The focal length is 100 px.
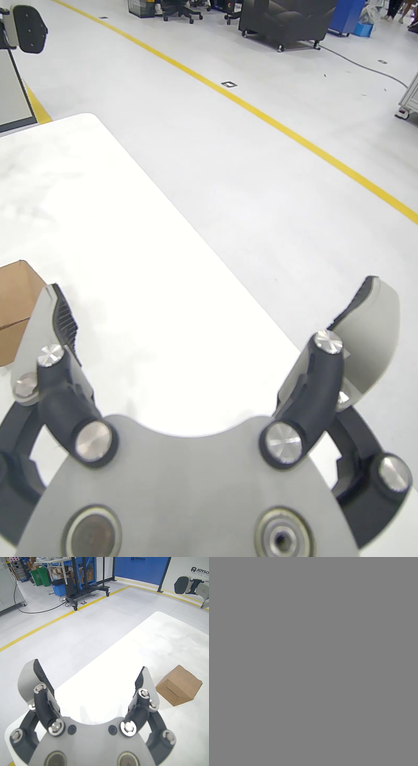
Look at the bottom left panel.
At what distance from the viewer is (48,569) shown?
91.03 inches

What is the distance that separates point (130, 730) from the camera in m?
0.056

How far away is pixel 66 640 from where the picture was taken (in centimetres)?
136.7

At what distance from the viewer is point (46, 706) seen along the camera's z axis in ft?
0.223

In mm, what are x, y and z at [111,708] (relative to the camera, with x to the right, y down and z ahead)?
(21, 148, 299)

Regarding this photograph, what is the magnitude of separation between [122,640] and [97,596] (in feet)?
7.771

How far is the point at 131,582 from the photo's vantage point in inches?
112.79

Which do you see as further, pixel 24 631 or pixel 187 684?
pixel 24 631

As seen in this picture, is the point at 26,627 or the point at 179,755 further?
the point at 26,627

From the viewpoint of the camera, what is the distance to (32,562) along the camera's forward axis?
296.5 centimetres

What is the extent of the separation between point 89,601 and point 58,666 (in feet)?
5.808

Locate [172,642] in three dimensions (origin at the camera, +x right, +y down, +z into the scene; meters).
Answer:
(0.343, -0.096, 0.505)

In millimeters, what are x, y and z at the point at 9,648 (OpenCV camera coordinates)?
(-1414, -188, 1215)

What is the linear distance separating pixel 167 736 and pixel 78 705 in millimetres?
274

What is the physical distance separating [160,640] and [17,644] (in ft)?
5.926

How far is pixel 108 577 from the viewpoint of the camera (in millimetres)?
2978

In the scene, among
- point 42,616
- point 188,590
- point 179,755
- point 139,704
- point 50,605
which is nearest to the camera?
point 139,704

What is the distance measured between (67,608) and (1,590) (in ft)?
5.368

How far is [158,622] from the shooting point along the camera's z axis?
0.599 m

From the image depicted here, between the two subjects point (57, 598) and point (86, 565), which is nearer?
point (86, 565)

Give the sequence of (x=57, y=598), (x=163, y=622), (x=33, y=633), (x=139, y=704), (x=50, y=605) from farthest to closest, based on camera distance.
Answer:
(x=57, y=598)
(x=50, y=605)
(x=33, y=633)
(x=163, y=622)
(x=139, y=704)

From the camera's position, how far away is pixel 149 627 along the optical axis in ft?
1.865

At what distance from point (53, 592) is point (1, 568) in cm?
126.0
